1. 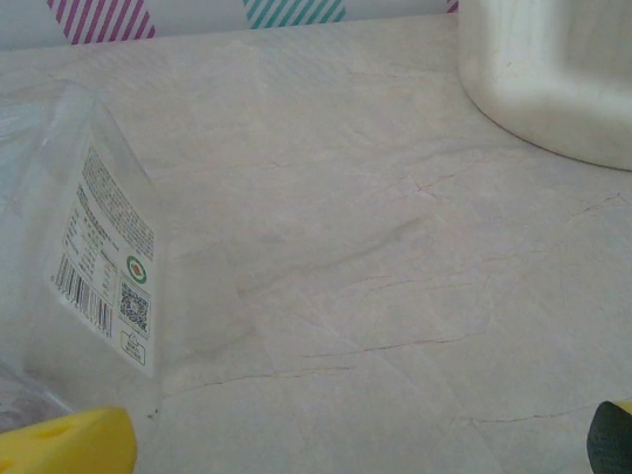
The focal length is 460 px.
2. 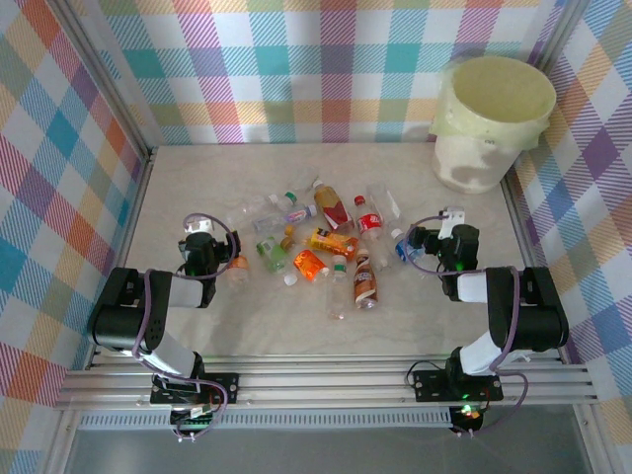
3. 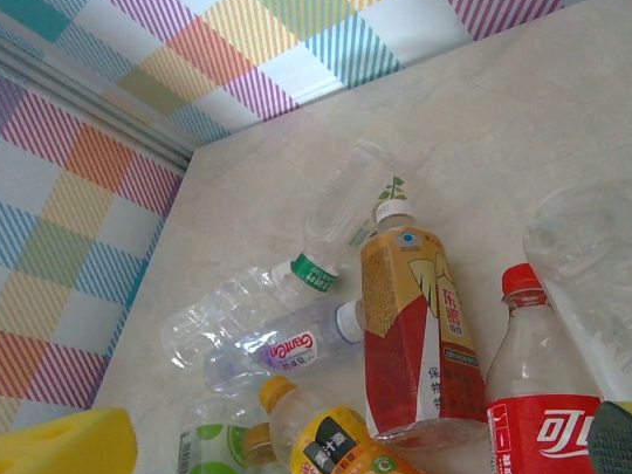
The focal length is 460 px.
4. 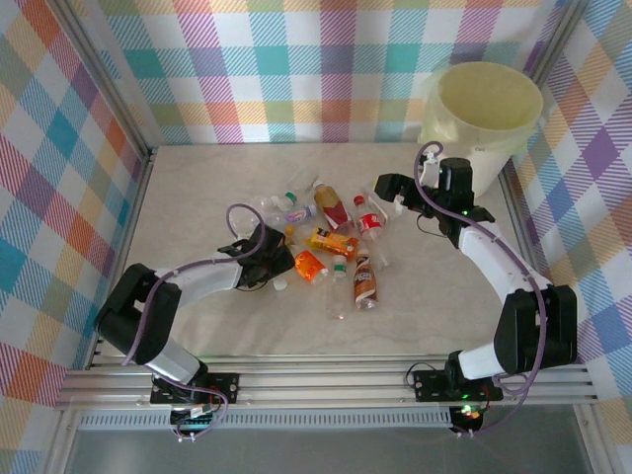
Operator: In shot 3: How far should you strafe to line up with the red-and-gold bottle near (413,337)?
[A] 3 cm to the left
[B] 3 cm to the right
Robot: B
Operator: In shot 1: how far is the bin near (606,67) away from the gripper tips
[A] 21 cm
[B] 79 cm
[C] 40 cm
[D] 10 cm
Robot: A
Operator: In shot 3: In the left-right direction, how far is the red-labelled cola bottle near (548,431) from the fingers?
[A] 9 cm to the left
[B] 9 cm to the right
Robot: B
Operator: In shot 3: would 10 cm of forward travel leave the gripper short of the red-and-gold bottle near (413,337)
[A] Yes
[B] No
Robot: A
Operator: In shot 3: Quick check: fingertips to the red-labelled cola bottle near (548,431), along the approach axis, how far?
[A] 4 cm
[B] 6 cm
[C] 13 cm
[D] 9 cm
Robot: D
